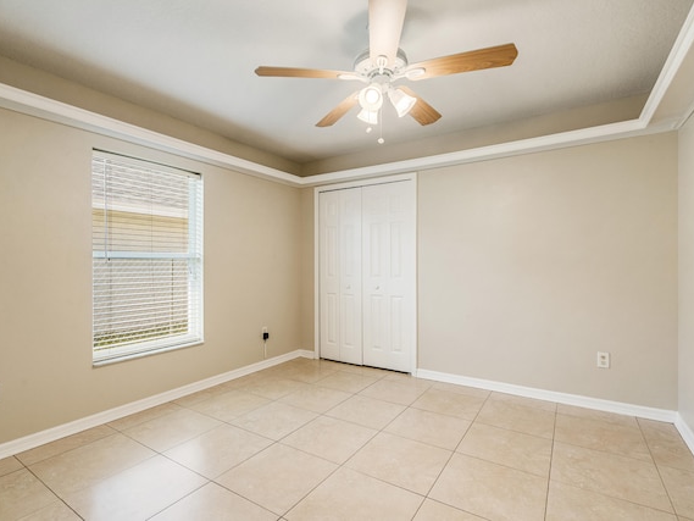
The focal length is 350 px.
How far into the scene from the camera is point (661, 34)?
2.07 meters

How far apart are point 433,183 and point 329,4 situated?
2206 millimetres

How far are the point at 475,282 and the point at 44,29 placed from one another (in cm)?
366

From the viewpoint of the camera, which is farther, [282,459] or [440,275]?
[440,275]

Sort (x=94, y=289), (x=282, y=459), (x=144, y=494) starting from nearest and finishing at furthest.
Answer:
(x=144, y=494)
(x=282, y=459)
(x=94, y=289)

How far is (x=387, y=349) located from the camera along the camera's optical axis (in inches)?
158

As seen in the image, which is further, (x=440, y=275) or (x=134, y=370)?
(x=440, y=275)

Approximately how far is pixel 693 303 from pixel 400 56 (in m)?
2.47

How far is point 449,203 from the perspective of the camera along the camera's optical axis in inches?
143

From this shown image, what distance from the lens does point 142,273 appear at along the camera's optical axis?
9.77ft

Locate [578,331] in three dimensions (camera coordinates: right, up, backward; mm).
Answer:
(1954, -599, -3051)

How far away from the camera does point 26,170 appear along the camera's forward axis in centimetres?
226

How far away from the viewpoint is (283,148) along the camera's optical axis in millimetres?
4081

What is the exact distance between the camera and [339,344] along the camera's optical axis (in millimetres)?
4362

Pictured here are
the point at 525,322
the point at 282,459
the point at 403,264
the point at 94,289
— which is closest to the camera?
the point at 282,459

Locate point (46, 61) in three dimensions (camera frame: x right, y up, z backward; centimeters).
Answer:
(-196, 130, -225)

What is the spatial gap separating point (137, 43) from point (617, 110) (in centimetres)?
356

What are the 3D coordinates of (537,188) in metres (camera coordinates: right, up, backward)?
(1.69, 0.64, -3.21)

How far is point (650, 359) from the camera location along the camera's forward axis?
281 centimetres

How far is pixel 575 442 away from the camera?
244 cm

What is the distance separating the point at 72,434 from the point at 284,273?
98.9 inches

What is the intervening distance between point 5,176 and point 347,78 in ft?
7.30

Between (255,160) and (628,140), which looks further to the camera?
(255,160)
